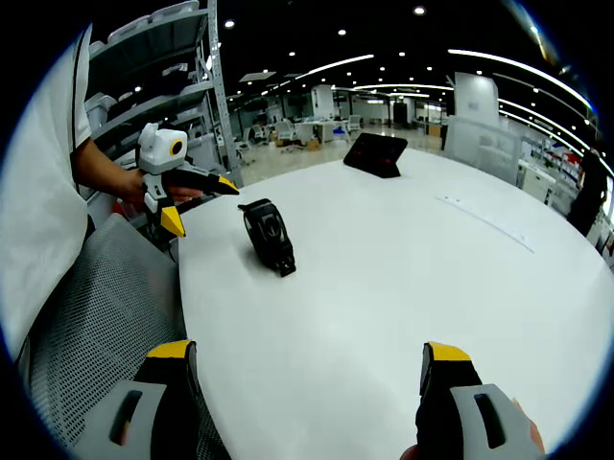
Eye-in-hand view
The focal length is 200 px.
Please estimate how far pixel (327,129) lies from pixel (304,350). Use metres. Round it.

~4.88 m

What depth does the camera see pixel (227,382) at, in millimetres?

Pixel (227,382) sits about 154 mm away.

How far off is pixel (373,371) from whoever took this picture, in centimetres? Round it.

I'd say 16 cm.

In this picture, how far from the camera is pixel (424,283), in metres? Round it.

I'd estimate 0.23 m.

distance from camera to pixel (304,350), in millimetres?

182 mm from the camera.

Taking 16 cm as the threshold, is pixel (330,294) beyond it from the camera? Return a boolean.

true

